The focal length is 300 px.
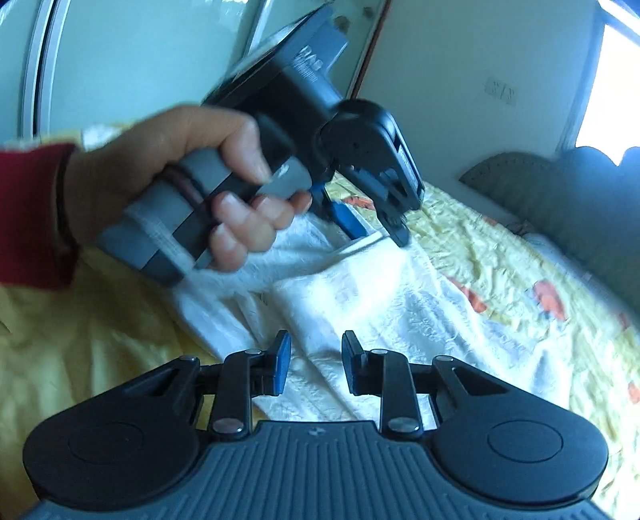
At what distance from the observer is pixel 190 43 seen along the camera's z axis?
0.724 m

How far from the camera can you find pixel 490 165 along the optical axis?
120.2 centimetres

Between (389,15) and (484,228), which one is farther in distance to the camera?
(389,15)

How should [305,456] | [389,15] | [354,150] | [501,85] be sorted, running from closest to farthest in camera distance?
1. [305,456]
2. [354,150]
3. [501,85]
4. [389,15]

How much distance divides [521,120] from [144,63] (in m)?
1.577

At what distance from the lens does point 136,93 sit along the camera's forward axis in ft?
2.291

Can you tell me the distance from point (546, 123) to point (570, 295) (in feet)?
3.499

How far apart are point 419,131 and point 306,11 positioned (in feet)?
2.716

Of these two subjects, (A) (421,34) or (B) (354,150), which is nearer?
(B) (354,150)

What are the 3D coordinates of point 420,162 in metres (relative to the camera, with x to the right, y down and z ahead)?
(0.541, -0.557, 1.427)

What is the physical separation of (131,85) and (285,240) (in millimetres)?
878

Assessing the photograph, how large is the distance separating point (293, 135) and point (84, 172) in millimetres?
126

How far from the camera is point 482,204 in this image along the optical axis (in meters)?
1.296

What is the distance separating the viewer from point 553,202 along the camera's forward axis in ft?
3.475

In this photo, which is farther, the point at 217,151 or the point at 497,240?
the point at 497,240

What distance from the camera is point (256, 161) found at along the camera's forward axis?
0.451ft

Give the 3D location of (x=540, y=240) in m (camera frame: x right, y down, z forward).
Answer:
(0.952, -0.121, 1.011)

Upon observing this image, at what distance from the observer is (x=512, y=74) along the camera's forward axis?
100.2cm

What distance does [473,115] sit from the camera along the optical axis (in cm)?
119.0

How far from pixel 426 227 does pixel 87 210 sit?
43.6 centimetres

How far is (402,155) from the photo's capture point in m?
0.172

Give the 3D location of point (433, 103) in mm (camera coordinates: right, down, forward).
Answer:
(600, -847, 1284)

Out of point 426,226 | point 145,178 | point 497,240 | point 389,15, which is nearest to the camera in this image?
point 145,178
